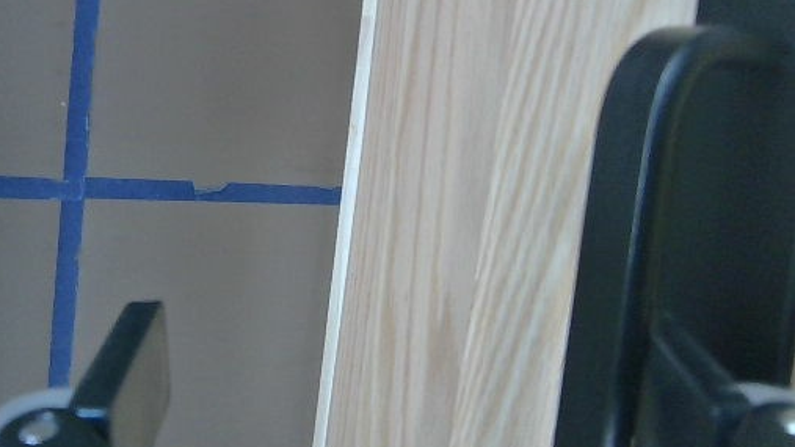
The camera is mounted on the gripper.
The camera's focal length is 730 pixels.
Lining up the fingers on the handle at <634, 239> means moving them 42 mm right and 27 mm up.
In this image, the depth of the handle at <634, 239> is roughly 129 mm.
